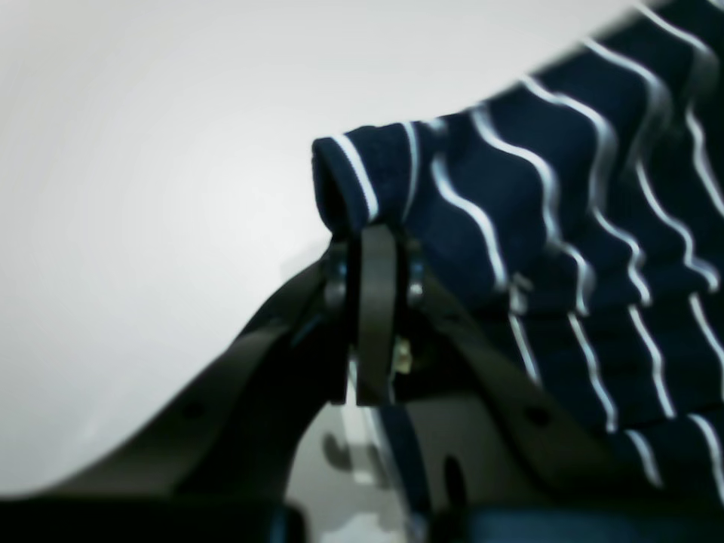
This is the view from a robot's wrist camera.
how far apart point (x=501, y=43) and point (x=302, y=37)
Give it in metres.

It comes to 0.108 m.

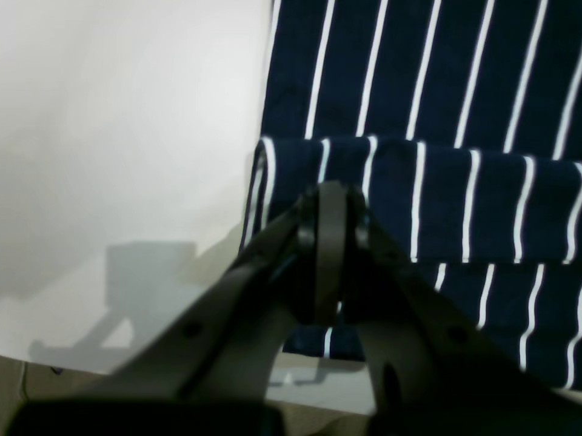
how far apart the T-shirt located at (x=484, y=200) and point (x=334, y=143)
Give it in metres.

It comes to 0.089 m.

